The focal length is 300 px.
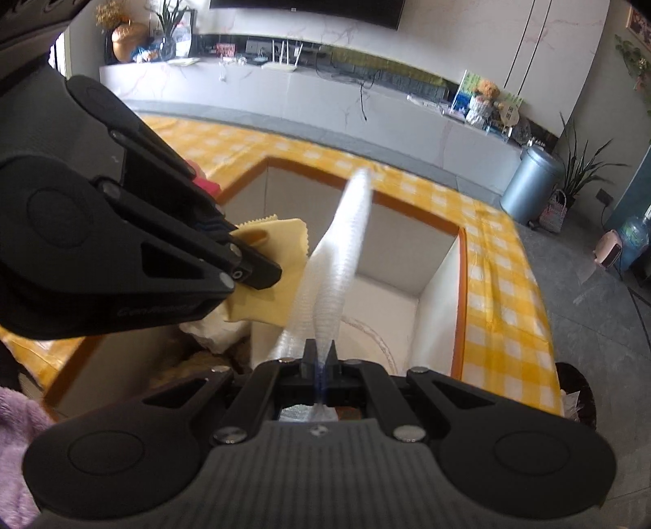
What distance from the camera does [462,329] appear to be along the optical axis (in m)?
0.191

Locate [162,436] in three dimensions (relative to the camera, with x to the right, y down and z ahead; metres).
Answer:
(-0.032, 0.033, 0.049)

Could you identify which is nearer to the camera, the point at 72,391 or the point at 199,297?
the point at 199,297

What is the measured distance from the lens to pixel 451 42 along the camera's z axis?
121.3 cm

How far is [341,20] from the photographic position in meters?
1.299

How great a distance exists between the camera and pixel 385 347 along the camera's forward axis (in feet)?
0.966

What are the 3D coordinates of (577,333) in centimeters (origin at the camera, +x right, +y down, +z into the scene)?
(107.9, 24.7, 92.4)

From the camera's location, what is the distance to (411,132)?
1470mm

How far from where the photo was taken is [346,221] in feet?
0.462

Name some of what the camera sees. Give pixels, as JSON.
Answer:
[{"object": "white mesh cloth", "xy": [340, 252]}]

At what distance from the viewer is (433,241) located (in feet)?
0.932

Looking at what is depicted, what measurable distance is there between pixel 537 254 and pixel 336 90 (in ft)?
4.381

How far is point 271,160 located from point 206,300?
0.726ft

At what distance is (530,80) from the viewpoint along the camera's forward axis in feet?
3.850

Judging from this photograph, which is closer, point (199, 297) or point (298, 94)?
point (199, 297)

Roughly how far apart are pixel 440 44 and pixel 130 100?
7.150ft

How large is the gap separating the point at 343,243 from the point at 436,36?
5.928 feet
